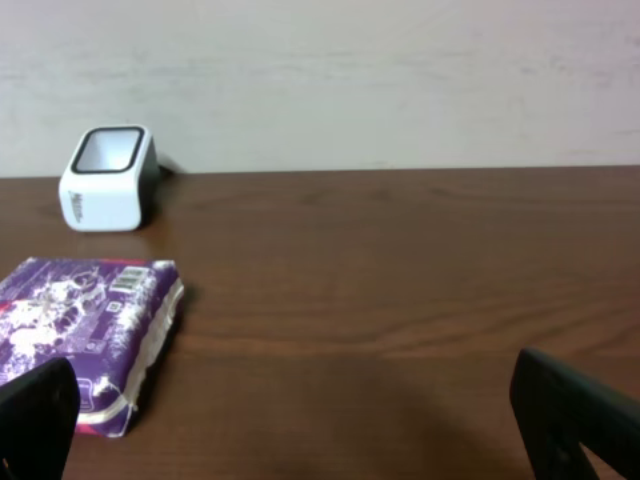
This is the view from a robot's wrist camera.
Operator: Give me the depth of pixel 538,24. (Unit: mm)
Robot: 514
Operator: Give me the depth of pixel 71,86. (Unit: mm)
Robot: 529
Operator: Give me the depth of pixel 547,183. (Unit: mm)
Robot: 564
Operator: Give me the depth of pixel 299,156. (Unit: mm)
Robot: 593
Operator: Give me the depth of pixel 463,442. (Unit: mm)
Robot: 262
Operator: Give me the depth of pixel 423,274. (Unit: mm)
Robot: 402
